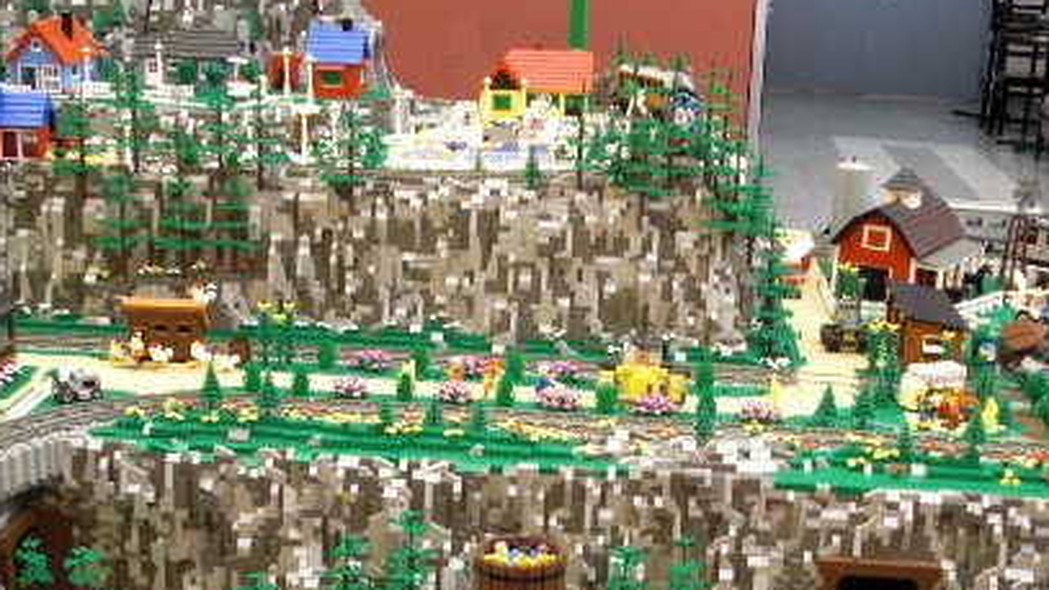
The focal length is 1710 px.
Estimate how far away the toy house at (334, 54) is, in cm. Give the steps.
Edge pixels: (340, 19), (340, 99)
Real size ≈ 14.0 cm
Size in pixels = 99 − 19 = 80 px
Depth = focal length × real size ÷ size in pixels = 1710 × 14.0 ÷ 80 = 299.2 cm
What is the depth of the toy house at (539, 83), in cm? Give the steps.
Edge pixels: (479, 88), (595, 82)
Real size ≈ 20.4 cm
Size in pixels = √((595 − 479)² + (88 − 82)²) = 116 px
Depth = focal length × real size ÷ size in pixels = 1710 × 20.4 ÷ 116 = 300.7 cm
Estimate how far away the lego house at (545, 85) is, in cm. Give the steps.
Edge pixels: (479, 89), (595, 82)
Real size ≈ 20.4 cm
Size in pixels = √((595 − 479)² + (89 − 82)²) = 116 px
Depth = focal length × real size ÷ size in pixels = 1710 × 20.4 ÷ 116 = 300.7 cm
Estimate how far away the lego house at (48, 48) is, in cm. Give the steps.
Edge pixels: (6, 54), (103, 54)
Real size ≈ 16.9 cm
Size in pixels = 103 − 6 = 97 px
Depth = focal length × real size ÷ size in pixels = 1710 × 16.9 ÷ 97 = 297.9 cm
